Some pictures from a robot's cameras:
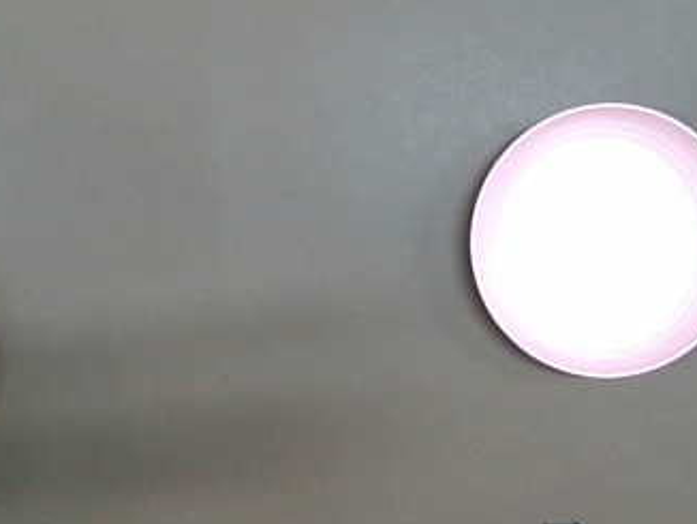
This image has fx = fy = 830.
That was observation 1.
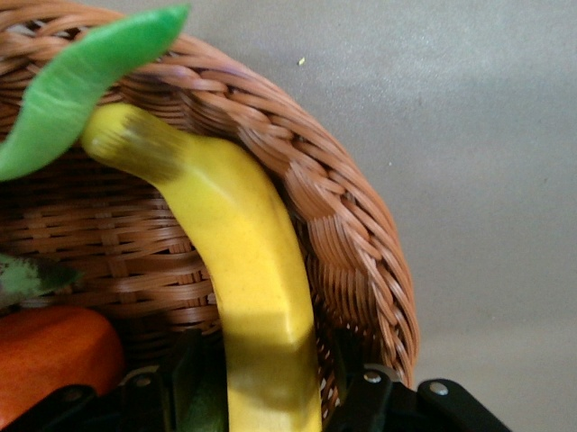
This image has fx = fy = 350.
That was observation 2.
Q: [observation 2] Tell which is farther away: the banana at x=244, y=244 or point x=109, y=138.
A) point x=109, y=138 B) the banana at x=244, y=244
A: B)
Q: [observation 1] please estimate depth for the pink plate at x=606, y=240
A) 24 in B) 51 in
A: A)
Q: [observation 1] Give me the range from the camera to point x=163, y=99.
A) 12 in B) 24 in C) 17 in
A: B)
